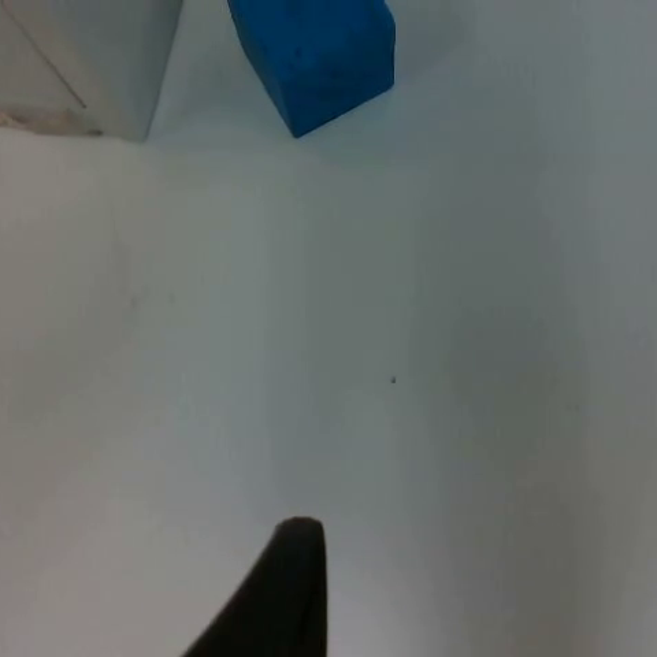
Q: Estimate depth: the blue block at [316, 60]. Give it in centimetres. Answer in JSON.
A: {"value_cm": 31.3}
